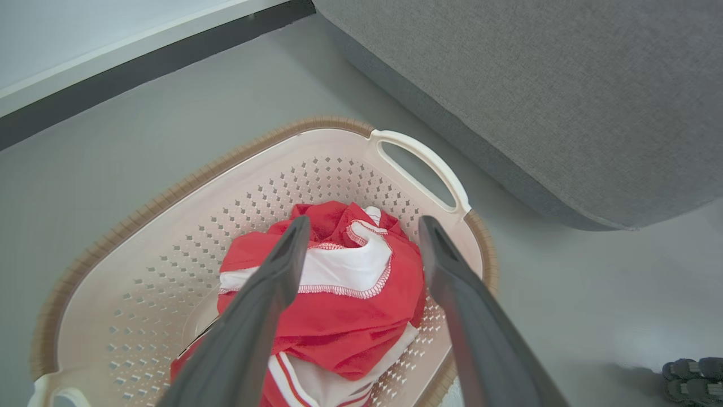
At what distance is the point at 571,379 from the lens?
1.094 ft

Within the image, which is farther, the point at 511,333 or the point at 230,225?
the point at 230,225

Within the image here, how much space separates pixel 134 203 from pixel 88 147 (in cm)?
12.1

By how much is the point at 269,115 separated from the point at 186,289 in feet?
0.95

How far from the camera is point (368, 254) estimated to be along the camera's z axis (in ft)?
0.70

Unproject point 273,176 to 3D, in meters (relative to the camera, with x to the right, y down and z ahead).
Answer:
(-0.092, -0.040, 0.275)

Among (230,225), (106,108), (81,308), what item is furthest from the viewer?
(106,108)

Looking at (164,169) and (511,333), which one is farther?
(164,169)

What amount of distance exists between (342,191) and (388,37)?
202mm

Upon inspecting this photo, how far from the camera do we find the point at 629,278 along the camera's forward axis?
40.7 centimetres

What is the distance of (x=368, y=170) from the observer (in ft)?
0.97

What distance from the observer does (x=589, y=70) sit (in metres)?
0.22

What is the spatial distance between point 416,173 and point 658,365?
0.44 metres

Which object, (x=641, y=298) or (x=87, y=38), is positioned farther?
(x=641, y=298)

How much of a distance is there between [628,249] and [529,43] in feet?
1.32

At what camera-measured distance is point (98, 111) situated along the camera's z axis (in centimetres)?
38.4

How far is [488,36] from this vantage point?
0.26m

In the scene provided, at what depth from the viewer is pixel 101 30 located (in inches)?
13.41

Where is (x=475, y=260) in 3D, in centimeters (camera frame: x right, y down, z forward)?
(9.6, 3.9, 23.3)

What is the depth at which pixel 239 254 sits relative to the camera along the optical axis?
0.27 metres

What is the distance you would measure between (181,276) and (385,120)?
0.36 metres

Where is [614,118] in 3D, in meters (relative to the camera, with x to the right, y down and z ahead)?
(0.217, -0.084, 0.226)

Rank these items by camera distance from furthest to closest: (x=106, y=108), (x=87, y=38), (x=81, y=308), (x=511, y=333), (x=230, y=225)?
(x=106, y=108)
(x=87, y=38)
(x=230, y=225)
(x=81, y=308)
(x=511, y=333)
